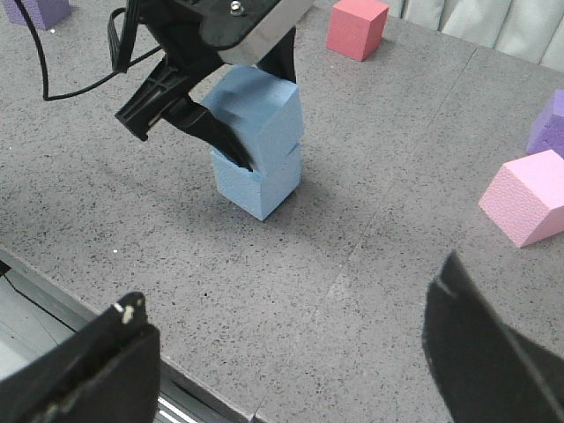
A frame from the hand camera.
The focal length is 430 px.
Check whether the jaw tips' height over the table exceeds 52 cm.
no
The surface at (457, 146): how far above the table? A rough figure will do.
about 0 cm
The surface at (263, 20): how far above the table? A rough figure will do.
about 20 cm
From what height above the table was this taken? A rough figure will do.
about 33 cm
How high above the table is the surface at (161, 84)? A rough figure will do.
about 15 cm
